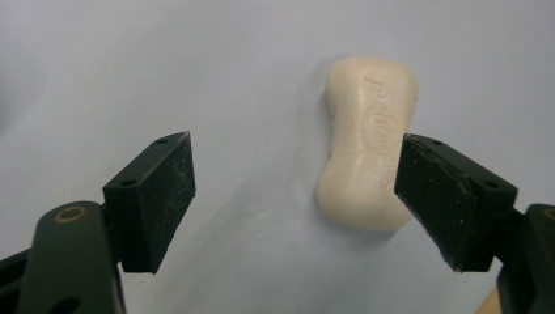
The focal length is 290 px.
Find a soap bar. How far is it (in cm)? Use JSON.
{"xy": [372, 87], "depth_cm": 14.7}
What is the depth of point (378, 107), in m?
0.144
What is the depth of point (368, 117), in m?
0.144
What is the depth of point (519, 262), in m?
0.064
